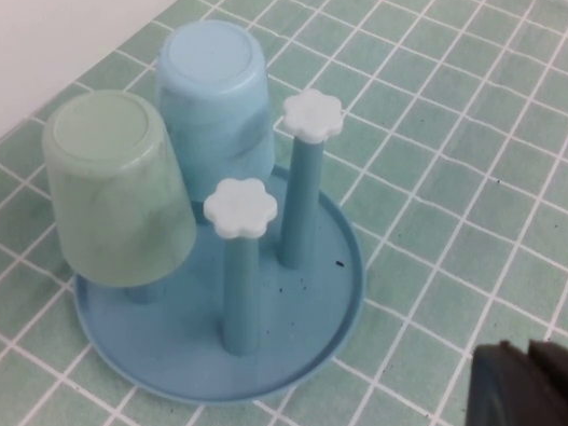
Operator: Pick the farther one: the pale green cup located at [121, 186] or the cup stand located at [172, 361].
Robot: The cup stand.
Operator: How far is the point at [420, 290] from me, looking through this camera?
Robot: 0.425 m.
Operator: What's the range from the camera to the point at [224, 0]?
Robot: 0.589 m.
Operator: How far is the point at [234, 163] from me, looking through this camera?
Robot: 0.377 m.
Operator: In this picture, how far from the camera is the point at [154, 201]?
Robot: 0.322 m.
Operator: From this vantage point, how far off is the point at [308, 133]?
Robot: 0.323 m.
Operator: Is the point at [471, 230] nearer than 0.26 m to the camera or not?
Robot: Nope.
